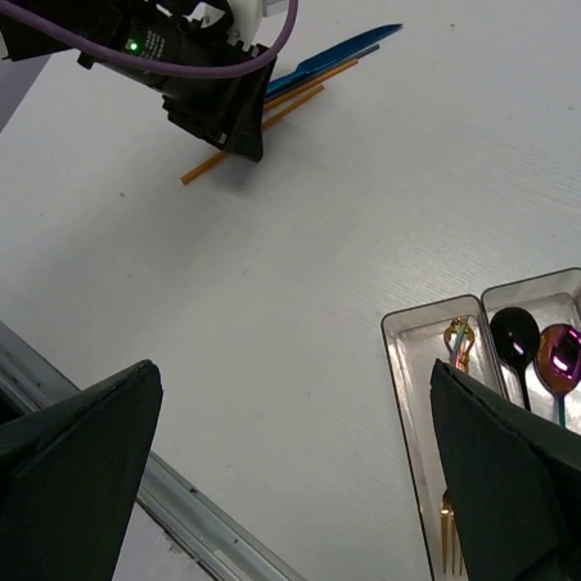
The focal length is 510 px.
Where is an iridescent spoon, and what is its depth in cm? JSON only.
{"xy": [563, 346], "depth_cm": 39.6}
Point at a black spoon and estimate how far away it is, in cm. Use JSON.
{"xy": [514, 330], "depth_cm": 41.2}
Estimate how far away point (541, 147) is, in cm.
45.7
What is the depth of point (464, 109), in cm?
48.9
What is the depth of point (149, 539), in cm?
47.9
